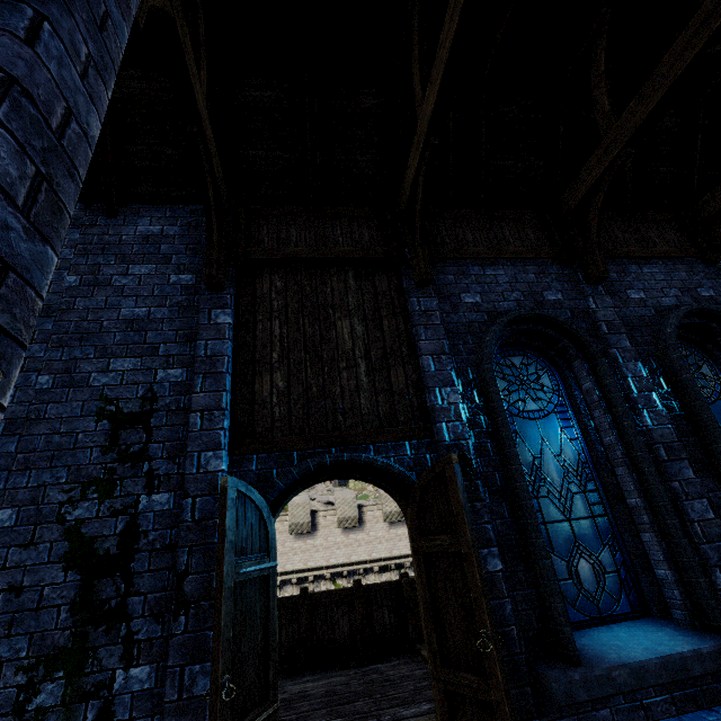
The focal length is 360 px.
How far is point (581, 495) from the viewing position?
16.1ft

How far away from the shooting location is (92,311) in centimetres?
479

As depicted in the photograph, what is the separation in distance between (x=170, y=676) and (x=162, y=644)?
10.6 inches

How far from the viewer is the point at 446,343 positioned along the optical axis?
17.0 feet

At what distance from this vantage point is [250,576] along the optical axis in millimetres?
3469

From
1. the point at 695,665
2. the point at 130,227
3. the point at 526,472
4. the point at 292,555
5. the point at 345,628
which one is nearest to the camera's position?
the point at 695,665

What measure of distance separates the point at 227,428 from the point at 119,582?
175cm

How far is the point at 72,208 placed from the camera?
4.74 ft

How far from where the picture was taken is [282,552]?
21.9 meters

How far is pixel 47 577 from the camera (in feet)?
11.5

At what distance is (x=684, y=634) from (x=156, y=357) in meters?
6.83

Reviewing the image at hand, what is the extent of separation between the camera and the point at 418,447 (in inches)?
182

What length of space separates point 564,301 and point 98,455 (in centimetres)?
684

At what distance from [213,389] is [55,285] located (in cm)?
273

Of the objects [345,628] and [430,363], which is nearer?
[430,363]

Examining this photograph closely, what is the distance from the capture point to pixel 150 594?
11.6ft

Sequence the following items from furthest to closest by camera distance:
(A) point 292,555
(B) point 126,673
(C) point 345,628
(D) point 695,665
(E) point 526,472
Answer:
1. (A) point 292,555
2. (C) point 345,628
3. (E) point 526,472
4. (D) point 695,665
5. (B) point 126,673

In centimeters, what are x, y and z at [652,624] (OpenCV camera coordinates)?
(338, 305, 416)

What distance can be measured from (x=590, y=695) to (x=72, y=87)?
221 inches

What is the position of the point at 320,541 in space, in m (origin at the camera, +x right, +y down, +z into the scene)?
(-2.49, 11.24, 22.41)

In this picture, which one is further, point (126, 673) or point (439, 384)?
point (439, 384)

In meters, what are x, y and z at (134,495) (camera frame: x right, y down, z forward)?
(-2.45, 1.46, 3.91)
